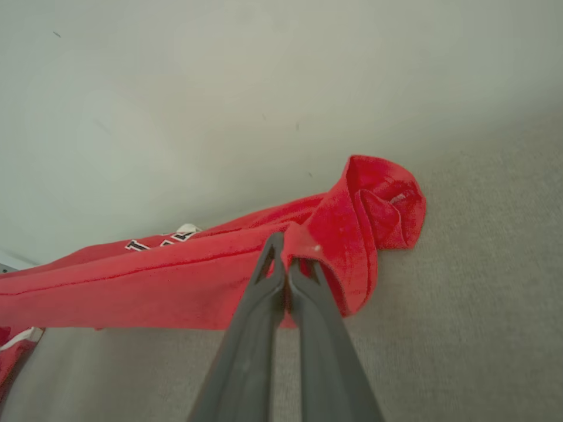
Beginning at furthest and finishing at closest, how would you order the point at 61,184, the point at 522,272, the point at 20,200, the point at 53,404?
the point at 20,200, the point at 61,184, the point at 53,404, the point at 522,272

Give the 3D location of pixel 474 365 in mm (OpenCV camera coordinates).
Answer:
(107, 86, 152)

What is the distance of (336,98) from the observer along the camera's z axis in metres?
0.336

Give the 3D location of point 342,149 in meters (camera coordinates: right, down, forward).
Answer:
(0.086, -0.086, 0.401)

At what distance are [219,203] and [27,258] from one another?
863 millimetres

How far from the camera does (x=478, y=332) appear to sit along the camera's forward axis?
6.30 inches

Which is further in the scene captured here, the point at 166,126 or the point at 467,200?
the point at 166,126

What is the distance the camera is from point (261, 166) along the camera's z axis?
0.456m

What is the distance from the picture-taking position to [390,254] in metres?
0.219

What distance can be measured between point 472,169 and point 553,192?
0.193 feet

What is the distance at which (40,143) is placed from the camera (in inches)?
19.20

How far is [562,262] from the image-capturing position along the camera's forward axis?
158 millimetres

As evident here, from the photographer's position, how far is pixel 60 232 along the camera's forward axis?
2.589ft

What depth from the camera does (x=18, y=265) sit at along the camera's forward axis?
100.9cm

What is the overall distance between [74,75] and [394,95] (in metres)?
0.393

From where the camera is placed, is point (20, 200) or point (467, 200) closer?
point (467, 200)

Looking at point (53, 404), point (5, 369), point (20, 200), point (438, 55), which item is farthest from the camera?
point (20, 200)

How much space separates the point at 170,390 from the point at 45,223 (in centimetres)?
71.9

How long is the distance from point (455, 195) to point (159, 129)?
384mm

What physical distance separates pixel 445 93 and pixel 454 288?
232 millimetres

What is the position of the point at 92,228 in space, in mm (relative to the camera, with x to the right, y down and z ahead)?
(-467, 43, 736)

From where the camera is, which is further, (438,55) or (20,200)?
(20,200)

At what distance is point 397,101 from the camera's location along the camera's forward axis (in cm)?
32.6
